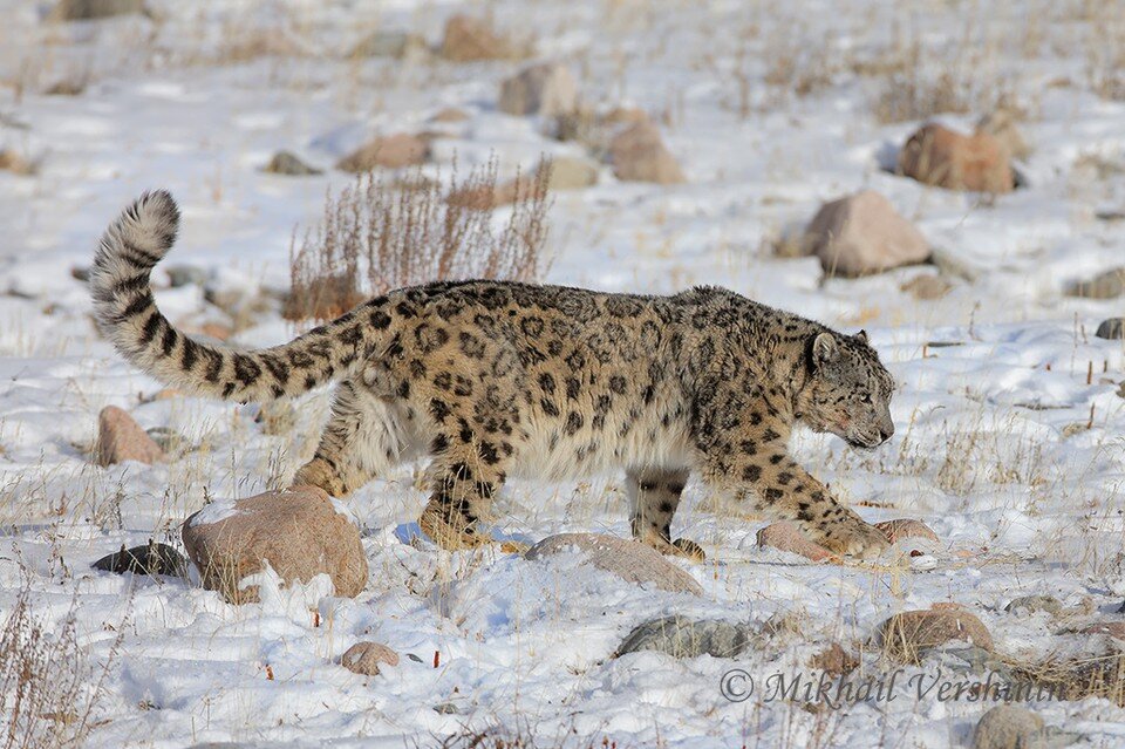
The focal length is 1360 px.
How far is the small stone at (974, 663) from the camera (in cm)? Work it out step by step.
Edge pixels: (934, 649), (1016, 677)
True size ~ 32.3 cm
Size in pixels = sqrt((1016 - 934)**2 + (677 - 649)**2) = 87 px
Distance = focal length * true size / size in pixels = 1360 * 32.3 / 87 = 504.9 cm
